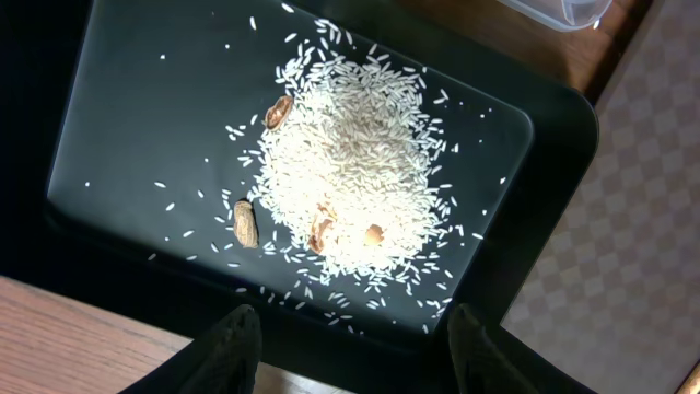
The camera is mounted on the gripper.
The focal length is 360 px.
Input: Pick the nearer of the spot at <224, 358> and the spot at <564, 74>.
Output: Closer: the spot at <224, 358>
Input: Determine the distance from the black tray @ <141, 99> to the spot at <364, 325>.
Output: I'd say 18.6cm.
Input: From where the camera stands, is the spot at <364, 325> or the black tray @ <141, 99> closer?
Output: The black tray @ <141, 99> is nearer.
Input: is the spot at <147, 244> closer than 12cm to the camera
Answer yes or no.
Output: No
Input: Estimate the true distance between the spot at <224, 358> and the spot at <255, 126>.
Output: Estimated: 14.6cm.
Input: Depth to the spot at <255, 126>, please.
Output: Approximately 19.6cm.
